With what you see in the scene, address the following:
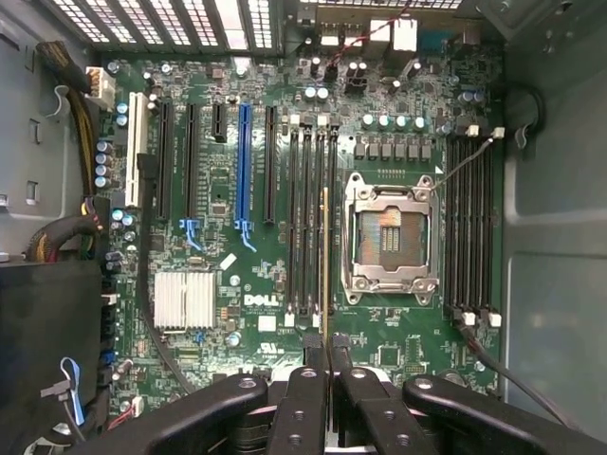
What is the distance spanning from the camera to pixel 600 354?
0.671ft

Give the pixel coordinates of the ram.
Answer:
(324, 266)

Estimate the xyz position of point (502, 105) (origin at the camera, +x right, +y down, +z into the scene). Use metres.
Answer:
(0.162, -0.103, 0.301)

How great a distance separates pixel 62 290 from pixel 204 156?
0.14 metres

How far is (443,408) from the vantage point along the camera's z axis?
92mm

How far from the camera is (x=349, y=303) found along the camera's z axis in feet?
0.96

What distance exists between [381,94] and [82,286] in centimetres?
25.9

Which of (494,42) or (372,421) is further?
(494,42)

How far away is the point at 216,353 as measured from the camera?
0.952 feet

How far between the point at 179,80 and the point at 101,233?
0.13m

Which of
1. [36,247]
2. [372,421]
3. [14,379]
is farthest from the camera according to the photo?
[36,247]

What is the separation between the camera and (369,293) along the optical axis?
0.29 metres

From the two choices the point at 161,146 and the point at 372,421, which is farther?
the point at 161,146

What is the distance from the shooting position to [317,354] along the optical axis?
137 mm

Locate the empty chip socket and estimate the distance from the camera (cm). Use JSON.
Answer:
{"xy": [391, 238], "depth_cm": 29.3}

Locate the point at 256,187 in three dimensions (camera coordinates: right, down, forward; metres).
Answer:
(-0.036, -0.035, 0.294)

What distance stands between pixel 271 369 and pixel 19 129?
0.23 meters

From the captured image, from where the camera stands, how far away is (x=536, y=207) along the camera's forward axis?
0.874 feet

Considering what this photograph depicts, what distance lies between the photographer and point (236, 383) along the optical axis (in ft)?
0.33
